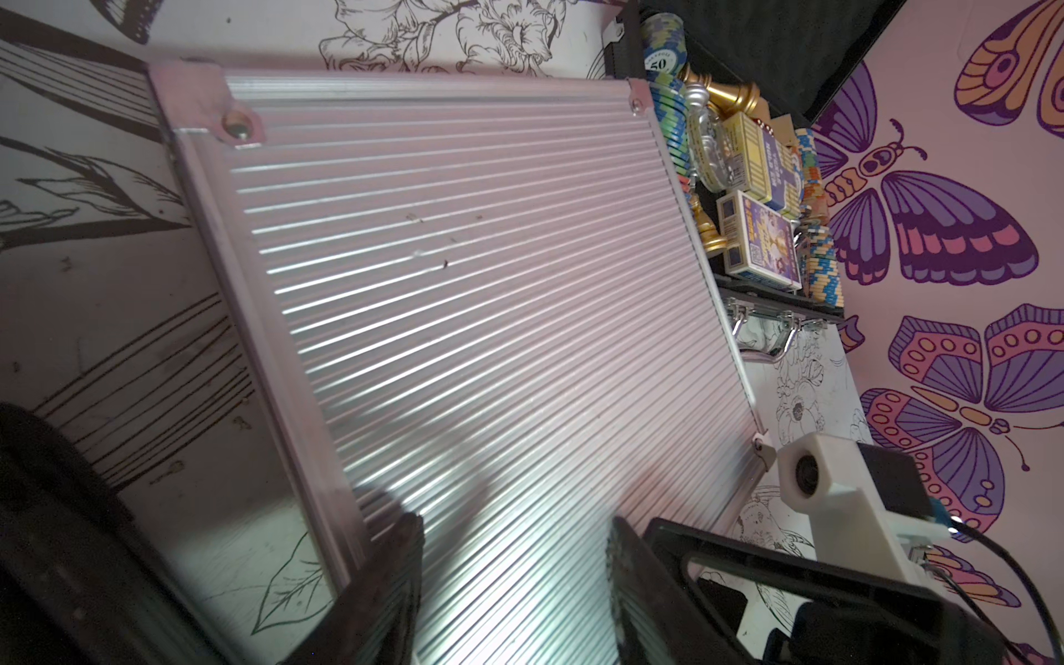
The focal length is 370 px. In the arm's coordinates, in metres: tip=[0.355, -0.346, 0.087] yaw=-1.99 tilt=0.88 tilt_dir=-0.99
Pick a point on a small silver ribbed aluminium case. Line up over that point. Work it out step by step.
Small silver ribbed aluminium case: at (449, 229)
Where the gripper would land: (488, 523)
Error right in the picture ≈ -0.014 m
Error up in the picture ≈ 0.083 m
Picture right, in the arm's axes = (cos(yaw), sin(yaw)) = (cos(-1.99), sin(-1.99)) = (-0.407, -0.913)
Picture up, in the arm's axes = (-sin(yaw), cos(yaw)) = (0.913, -0.407)
Move = error right × picture right + error up × picture up = -0.014 × (-0.407, -0.913) + 0.083 × (0.913, -0.407) = (0.081, -0.021) m
Target = tip + move = (0.355, -0.346) + (0.081, -0.021) = (0.436, -0.367) m
Length of the move = √(0.081² + (-0.021)²) = 0.084 m
Lined up before moving (within 0.02 m)? 0.084 ≥ 0.02, so no
